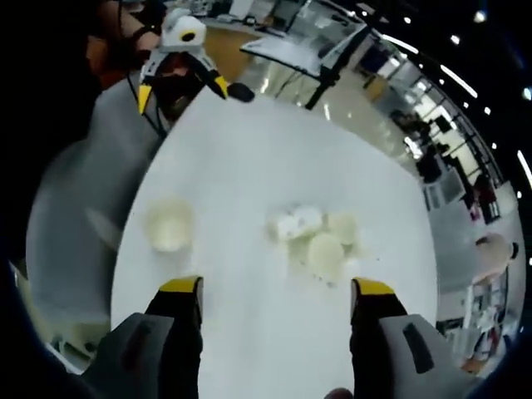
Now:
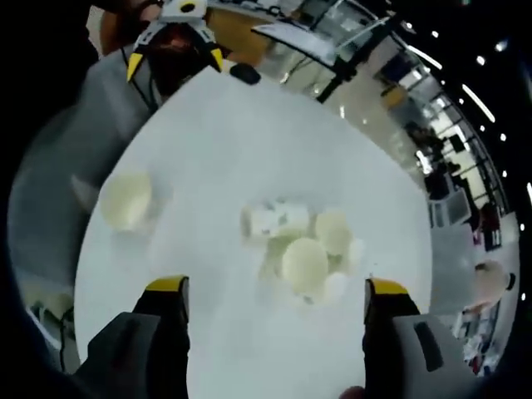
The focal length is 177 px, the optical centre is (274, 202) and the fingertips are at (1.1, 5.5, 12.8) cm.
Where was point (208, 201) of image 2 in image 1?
[234, 215]
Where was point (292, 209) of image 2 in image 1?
[306, 212]
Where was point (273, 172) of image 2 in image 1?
[283, 182]
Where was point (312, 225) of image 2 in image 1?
[325, 223]
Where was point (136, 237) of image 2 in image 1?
[177, 255]
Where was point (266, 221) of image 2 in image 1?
[288, 225]
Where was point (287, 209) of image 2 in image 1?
[302, 213]
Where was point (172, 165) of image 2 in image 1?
[195, 186]
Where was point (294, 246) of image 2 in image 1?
[316, 241]
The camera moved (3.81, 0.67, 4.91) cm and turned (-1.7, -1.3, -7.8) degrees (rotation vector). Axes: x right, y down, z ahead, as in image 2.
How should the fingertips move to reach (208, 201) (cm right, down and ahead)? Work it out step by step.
Same point in image 1: (234, 215)
Lens distortion: too large to triangulate
Estimated depth ≈ 27.2 cm
Right of the camera ≈ -10.7 cm
Down from the camera ≈ -0.1 cm
From the fingertips = (right, down, depth) - fingertips = (-10.7, -0.1, 27.2) - (1.1, 5.5, 12.8) = (-11.8, -5.6, 14.4) cm
Is that point where the fingertips would close? no
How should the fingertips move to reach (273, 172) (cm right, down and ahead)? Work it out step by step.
Same point in image 1: (283, 182)
Lens distortion: small
Without the rotation = (283, 182) rotated by (1.7, 1.3, 7.8) degrees = (290, 178)
Parallax in x = 290 - 273 = 17 px
Pixels from centre = 290 - 274 = 16 px
Depth = (focal length * move right - pixels from centre * move ahead) / parallax = (177 * 3.81 - 16 * 4.91) / 17 = (674.37 - 78.56) / 17 = 595.81 / 17 = 35.0 cm
Right of the camera = (x - centre x) * depth / focal length = (273 - 274) * 35.0 / 177 = -0.2 cm
Down from the camera = (y - centre y) * depth / focal length = (172 - 202) * 35.0 / 177 = -5.9 cm
From the fingertips = (right, down, depth) - fingertips = (-0.2, -5.9, 35.0) - (1.1, 5.5, 12.8) = (-1.3, -11.4, 22.2) cm
Is that point where the fingertips would close? no
